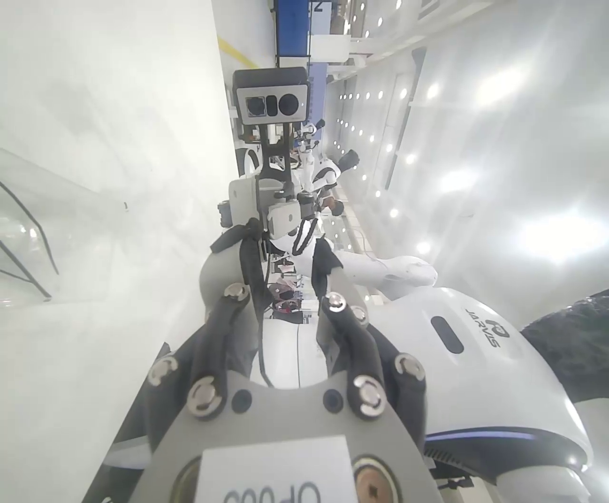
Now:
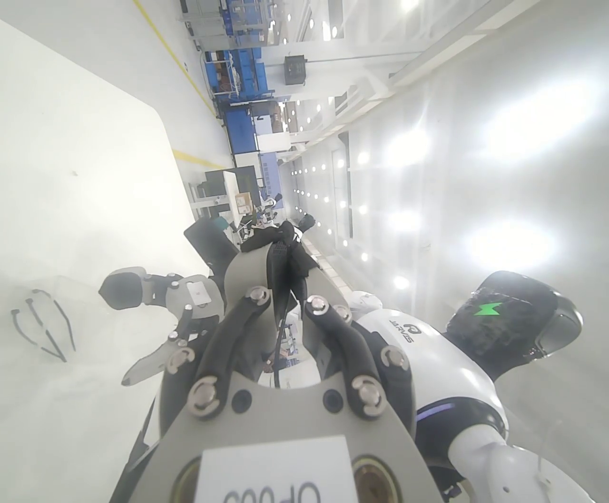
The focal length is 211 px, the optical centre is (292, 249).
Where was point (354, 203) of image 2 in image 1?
[402, 148]
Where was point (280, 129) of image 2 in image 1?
[341, 30]
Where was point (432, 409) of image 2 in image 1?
[503, 433]
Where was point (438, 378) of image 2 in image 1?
[524, 401]
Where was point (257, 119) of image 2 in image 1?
[315, 9]
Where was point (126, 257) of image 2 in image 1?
[137, 151]
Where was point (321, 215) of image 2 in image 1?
[360, 157]
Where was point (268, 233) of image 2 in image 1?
moved
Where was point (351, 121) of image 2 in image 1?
[436, 31]
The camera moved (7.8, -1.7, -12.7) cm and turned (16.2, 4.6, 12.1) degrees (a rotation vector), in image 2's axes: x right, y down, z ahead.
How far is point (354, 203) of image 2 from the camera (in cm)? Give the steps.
Match in image 1: (402, 148)
Lens distortion: small
Corrected for the turn = (402, 148) rotated by (-16.2, -4.6, -12.1) degrees = (358, 200)
Disparity in x = 358 − 354 = 4 px, too small to triangulate
Depth by eye ≈ 587.1 cm
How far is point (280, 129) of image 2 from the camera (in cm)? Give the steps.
Match in image 1: (341, 30)
Lens distortion: small
Corrected for the turn = (341, 30) rotated by (-16.2, -4.6, -12.1) degrees = (284, 126)
Disparity in x = 284 − 280 = 4 px, too small to triangulate
Depth by eye ≈ 605.1 cm
